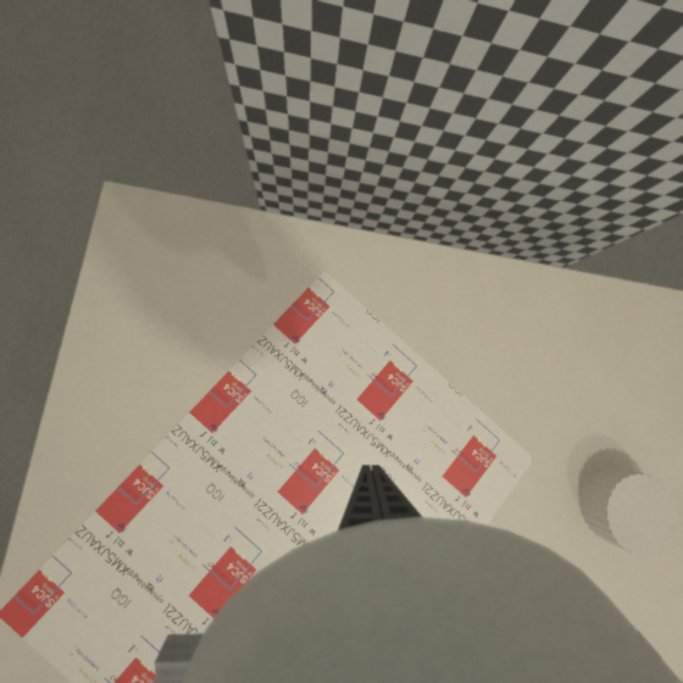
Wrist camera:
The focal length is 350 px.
estimated depth of point (228, 470) ... 233 millimeters.
point (134, 150) z distance from camera ... 1136 millimeters.
distance between point (506, 206) and point (553, 540) ... 640 millimeters.
depth of point (278, 234) ... 258 millimeters.
depth reading for point (256, 511) ... 232 millimeters.
closer: point (506, 206) or point (207, 356) ... Point (207, 356).
point (553, 540) z-depth ... 251 millimeters.
